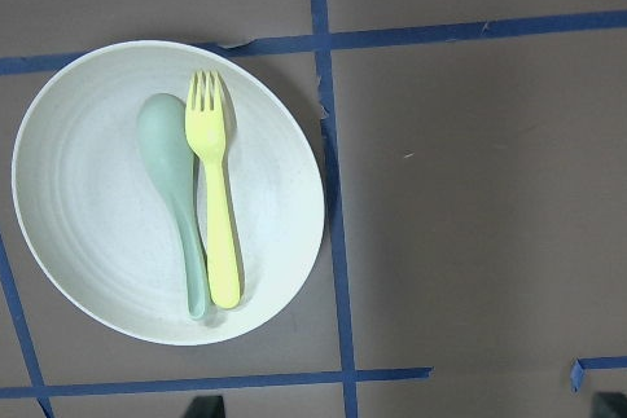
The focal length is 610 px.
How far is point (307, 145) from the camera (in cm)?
37.2
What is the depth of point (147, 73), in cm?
37.7
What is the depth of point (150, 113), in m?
0.38
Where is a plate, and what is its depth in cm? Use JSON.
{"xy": [80, 211], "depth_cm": 40.6}
